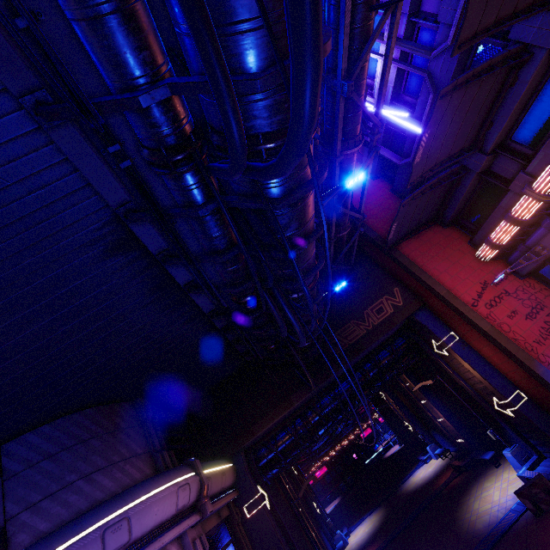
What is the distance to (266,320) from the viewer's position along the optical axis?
1051cm

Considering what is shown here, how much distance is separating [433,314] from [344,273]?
5842 millimetres

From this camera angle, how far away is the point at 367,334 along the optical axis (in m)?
16.1

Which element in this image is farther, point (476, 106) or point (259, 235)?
point (476, 106)

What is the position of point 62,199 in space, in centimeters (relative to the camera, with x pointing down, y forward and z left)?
(-135, 493, 382)

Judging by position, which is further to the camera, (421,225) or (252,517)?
(421,225)

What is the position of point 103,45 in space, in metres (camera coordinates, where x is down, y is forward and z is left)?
(-2.55, 3.05, 1.90)

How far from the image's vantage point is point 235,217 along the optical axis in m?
5.34

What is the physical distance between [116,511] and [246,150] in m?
9.47

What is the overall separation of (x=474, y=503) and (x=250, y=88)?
74.4ft

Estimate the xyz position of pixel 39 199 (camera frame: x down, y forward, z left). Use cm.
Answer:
(-130, 474, 405)

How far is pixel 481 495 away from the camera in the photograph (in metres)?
15.7

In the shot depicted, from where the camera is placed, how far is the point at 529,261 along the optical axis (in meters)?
12.8

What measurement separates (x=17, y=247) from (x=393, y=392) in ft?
109

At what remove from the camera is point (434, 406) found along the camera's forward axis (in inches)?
847

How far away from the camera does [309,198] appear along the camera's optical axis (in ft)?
18.3

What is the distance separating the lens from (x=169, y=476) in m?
8.69

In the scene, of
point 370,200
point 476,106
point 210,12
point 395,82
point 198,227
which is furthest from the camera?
point 370,200

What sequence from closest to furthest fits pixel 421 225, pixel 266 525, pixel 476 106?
pixel 476 106
pixel 266 525
pixel 421 225

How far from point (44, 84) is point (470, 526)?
74.7ft

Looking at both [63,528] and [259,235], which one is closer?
[259,235]

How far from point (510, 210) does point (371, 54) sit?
34.3 ft

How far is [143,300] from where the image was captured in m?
7.80
